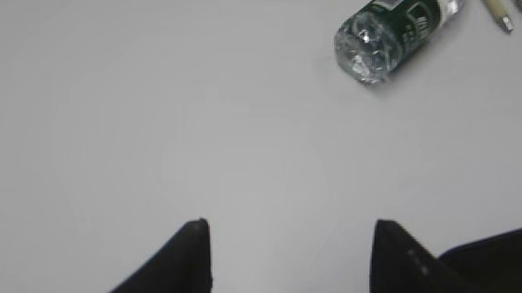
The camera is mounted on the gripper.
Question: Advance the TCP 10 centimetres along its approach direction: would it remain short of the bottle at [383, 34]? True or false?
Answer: True.

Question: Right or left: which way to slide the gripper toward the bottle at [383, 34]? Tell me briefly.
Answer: From what I can see, right.

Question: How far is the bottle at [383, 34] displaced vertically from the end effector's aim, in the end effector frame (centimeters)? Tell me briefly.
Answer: 1.4 centimetres up in the tool frame.

